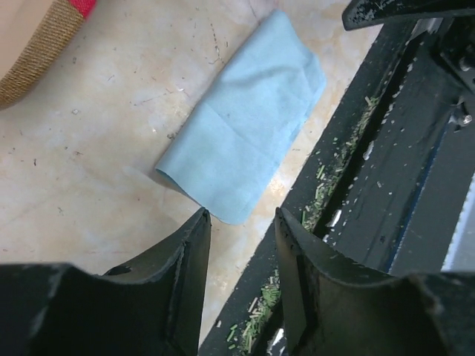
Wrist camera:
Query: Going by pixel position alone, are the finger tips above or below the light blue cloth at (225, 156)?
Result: In the frame, the finger tips are below the light blue cloth at (225, 156).
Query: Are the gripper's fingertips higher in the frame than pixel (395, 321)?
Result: Yes.
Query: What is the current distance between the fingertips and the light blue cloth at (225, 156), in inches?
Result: The straight-line distance between the gripper tips and the light blue cloth is 1.9 inches.
